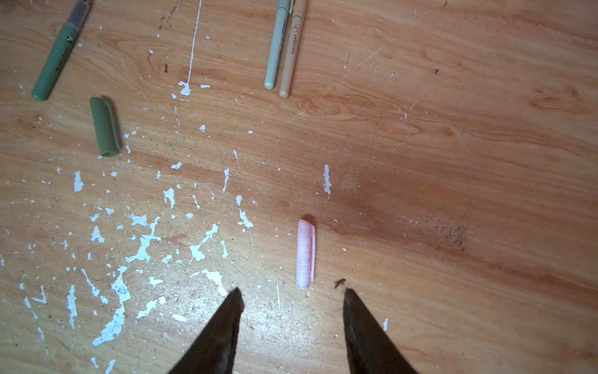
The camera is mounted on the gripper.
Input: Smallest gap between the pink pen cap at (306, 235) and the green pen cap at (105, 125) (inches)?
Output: 7.7 in
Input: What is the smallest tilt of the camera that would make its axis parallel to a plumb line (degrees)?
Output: 5°
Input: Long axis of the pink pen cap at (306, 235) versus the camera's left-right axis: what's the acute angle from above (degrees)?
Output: 88°
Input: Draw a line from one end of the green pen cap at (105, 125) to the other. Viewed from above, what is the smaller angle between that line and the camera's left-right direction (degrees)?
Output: 74°
